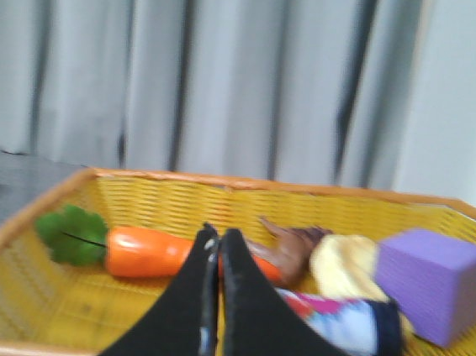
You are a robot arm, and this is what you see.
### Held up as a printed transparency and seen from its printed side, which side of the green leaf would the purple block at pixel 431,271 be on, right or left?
right

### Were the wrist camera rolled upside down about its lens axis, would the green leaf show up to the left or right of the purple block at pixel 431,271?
right

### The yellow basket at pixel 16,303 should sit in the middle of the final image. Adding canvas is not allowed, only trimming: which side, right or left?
right

